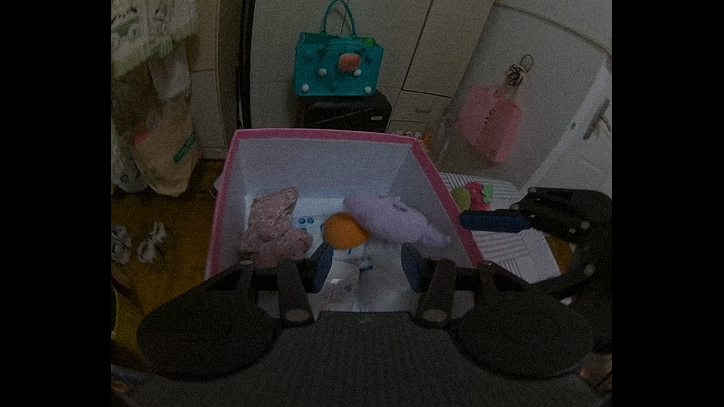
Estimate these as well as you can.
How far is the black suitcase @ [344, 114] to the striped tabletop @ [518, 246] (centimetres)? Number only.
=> 67.4
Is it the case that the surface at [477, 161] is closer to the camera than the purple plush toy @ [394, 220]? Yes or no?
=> no
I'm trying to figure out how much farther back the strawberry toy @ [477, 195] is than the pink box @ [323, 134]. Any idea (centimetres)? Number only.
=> 12.0
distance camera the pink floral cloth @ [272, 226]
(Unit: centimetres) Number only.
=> 19.1
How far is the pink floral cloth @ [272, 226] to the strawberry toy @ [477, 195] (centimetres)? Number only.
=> 30.9
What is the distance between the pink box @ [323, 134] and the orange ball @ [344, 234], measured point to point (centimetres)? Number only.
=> 10.1
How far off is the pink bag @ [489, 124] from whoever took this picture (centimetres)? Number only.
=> 86.2
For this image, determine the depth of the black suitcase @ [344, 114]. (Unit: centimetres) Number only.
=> 78.6
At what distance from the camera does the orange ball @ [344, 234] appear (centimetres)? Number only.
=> 22.1
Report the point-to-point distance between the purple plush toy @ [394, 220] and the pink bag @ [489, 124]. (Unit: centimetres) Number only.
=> 88.7
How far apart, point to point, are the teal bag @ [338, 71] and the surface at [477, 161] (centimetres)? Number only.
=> 76.0
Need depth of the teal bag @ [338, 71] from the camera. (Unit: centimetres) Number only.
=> 68.5
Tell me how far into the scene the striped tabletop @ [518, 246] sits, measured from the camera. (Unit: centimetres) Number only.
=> 33.9
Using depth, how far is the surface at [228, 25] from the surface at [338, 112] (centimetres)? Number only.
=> 66.6
